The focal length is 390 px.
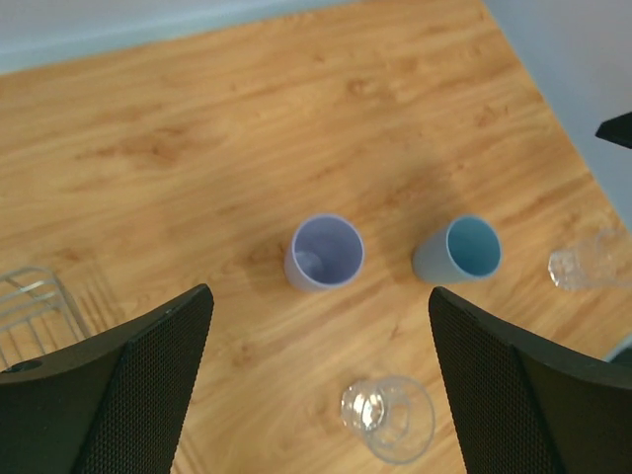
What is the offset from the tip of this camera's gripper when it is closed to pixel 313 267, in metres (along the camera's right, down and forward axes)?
(-0.011, 0.015, 0.350)

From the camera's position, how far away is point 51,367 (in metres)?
0.070

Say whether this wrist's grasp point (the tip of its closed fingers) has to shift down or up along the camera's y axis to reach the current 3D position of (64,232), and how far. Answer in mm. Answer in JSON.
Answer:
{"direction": "up", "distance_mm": 29}

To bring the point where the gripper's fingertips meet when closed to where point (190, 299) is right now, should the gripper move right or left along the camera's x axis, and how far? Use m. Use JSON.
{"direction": "left", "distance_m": 0.042}

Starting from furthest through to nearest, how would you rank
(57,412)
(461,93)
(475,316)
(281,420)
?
1. (461,93)
2. (281,420)
3. (475,316)
4. (57,412)

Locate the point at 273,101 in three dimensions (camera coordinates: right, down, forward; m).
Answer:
(-0.071, -0.199, 0.551)

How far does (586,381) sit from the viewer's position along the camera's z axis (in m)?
0.061

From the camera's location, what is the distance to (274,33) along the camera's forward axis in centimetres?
58.3

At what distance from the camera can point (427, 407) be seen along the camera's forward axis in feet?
1.618

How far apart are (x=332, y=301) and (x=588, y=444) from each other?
0.437 meters

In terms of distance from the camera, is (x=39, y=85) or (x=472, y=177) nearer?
(x=39, y=85)

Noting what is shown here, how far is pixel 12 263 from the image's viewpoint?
405 millimetres

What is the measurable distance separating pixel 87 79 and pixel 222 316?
0.345 metres

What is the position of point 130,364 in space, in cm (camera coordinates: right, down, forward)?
(-4.3, 2.8, 8.6)

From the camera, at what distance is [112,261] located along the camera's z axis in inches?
17.07

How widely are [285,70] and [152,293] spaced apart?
368mm

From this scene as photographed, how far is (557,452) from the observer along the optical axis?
0.226 ft

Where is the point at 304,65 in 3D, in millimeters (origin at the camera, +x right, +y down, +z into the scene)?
(-27, -265, 583)

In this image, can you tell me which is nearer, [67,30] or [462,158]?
[67,30]

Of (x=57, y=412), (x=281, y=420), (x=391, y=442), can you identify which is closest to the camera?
(x=57, y=412)

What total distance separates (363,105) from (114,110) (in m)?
0.349

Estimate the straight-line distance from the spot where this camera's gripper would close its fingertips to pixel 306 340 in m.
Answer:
0.340

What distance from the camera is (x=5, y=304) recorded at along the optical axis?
394mm

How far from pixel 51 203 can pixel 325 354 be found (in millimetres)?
362

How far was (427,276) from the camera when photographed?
51.6 centimetres

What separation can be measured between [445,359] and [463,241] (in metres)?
0.404

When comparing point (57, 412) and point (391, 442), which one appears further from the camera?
point (391, 442)
